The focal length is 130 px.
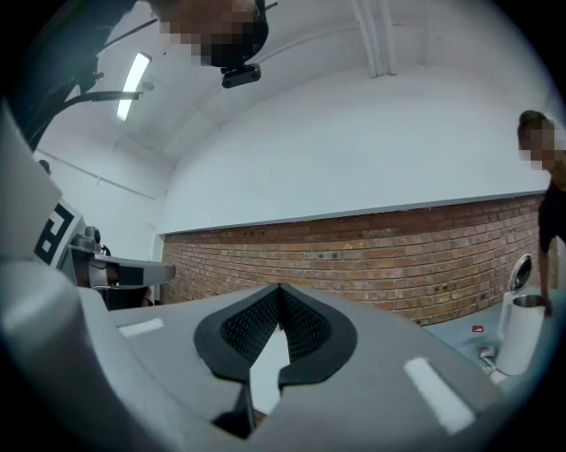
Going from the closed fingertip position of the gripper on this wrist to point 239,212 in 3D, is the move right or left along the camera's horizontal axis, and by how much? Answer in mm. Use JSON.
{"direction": "left", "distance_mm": 331}

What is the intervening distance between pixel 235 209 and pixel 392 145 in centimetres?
116.5

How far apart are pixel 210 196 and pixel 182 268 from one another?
3.617ft

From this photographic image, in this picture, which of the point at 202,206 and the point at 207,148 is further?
the point at 207,148

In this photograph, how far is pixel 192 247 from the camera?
1.475m

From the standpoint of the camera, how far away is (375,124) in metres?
0.657

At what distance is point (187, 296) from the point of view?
1327 mm

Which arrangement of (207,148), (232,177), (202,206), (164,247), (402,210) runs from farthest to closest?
(164,247) > (207,148) > (202,206) > (232,177) > (402,210)

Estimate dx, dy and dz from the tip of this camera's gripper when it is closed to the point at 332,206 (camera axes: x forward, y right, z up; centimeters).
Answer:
(58.0, 27.0, 14.1)

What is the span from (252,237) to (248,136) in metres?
1.039

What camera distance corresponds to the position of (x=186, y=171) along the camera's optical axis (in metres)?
1.892

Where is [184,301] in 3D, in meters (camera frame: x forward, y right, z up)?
(1.338, -1.271, -1.023)

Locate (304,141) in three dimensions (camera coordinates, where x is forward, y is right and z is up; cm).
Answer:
(87.6, 15.8, 58.9)

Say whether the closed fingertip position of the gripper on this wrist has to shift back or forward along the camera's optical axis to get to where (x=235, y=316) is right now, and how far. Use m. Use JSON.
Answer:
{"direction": "back", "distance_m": 0.048}

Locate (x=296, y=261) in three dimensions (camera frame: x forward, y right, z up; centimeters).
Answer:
(84.7, 9.0, -25.8)

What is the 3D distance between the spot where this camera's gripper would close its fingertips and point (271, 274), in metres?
0.865

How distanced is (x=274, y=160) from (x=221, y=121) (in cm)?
150.6

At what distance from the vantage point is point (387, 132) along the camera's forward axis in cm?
61.0

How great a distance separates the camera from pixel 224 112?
1478 millimetres

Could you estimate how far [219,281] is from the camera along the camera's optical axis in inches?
44.14

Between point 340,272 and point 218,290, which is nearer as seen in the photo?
point 340,272

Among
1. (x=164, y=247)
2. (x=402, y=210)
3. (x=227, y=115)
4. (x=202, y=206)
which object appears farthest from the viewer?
(x=164, y=247)

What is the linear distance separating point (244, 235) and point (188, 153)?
238.5 centimetres

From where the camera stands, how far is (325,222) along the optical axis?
2.703 feet

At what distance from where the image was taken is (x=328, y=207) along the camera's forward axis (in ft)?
2.272

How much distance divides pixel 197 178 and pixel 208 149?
50.1 cm

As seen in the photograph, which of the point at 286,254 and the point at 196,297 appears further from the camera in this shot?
the point at 196,297
